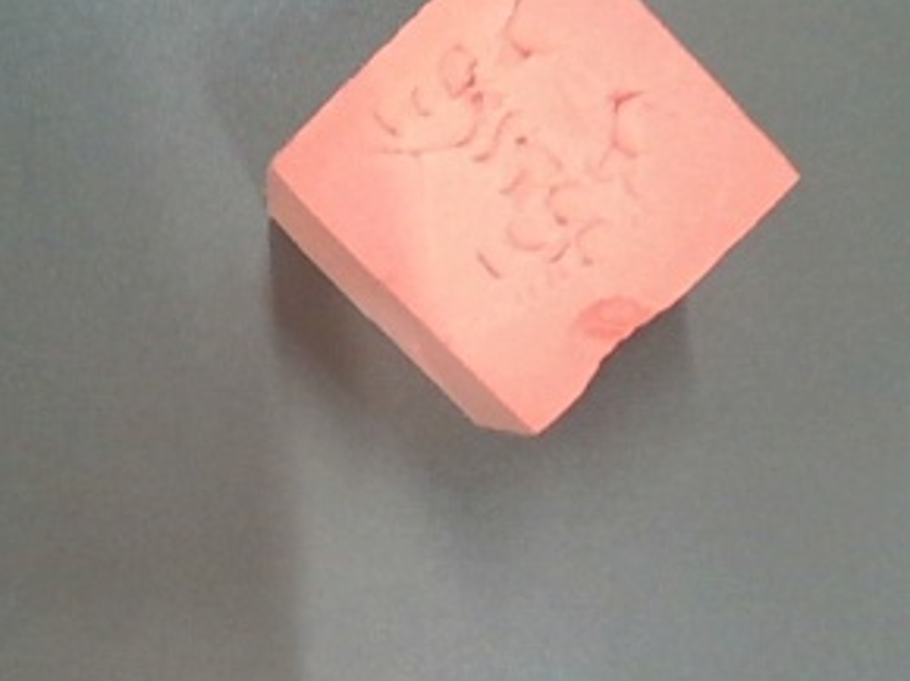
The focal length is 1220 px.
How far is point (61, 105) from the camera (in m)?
0.245
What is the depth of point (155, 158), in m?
0.247
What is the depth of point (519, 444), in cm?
25.6
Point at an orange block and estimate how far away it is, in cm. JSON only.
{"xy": [535, 164], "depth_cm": 19.3}
